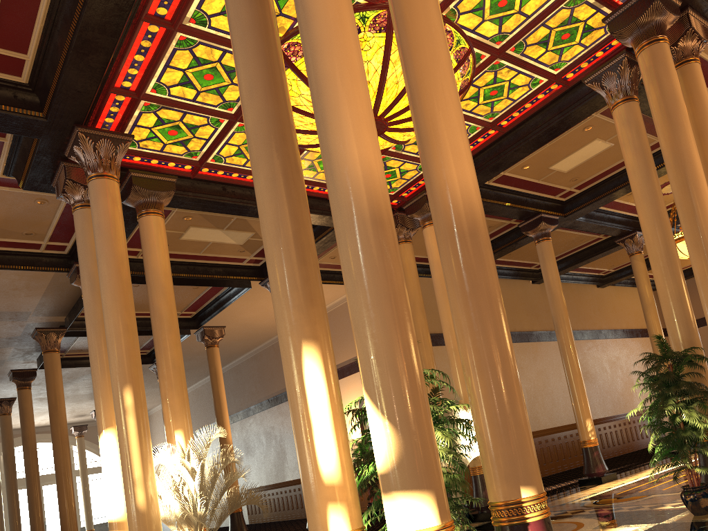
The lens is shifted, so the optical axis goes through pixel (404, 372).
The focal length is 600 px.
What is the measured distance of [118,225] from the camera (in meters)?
7.30

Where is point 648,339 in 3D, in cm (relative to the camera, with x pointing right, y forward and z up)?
(948, 2306, 126)

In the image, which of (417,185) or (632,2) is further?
(417,185)

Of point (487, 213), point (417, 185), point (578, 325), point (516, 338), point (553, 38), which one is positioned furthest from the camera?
point (578, 325)

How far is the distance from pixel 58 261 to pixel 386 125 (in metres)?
7.02

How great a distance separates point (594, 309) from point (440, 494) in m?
19.3

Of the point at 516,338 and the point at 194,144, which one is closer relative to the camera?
the point at 194,144

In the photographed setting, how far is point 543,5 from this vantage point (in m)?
7.09

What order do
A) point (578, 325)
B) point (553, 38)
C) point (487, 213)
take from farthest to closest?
point (578, 325) → point (487, 213) → point (553, 38)

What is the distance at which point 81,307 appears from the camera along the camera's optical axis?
13.3 meters

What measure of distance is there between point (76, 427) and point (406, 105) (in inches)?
1057

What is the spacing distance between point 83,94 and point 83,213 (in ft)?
5.70

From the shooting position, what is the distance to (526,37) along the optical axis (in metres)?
7.62

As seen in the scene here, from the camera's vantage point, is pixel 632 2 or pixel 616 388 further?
pixel 616 388

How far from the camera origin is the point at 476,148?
401 inches

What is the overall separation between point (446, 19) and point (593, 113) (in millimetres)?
3391

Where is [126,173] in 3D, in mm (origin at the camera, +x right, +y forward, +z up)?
(-4028, 8711, 2890)

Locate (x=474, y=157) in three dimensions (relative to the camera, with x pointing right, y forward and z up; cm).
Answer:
(122, 1042, 373)

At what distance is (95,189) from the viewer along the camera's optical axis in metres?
7.27

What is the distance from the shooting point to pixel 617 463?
55.2 ft

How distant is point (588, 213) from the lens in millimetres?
14215

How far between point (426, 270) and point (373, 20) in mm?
9602

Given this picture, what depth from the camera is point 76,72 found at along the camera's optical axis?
20.7 feet
